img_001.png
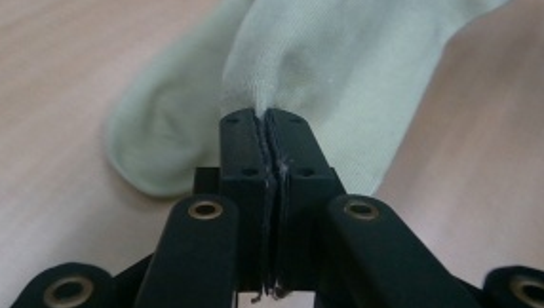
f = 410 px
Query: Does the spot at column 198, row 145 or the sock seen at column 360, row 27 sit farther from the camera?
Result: the spot at column 198, row 145
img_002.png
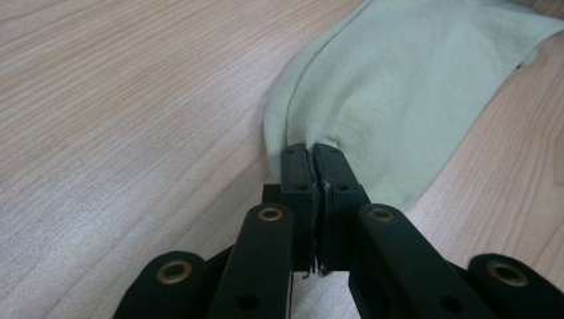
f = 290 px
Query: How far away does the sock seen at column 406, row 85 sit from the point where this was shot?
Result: 0.128m
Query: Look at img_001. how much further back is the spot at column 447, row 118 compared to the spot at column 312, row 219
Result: 0.190m
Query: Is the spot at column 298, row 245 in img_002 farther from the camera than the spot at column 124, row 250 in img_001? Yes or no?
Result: no
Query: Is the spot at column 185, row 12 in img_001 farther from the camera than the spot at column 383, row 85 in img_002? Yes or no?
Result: yes
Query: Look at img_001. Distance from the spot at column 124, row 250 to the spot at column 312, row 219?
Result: 0.129m
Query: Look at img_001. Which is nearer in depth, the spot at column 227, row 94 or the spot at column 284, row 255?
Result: the spot at column 284, row 255
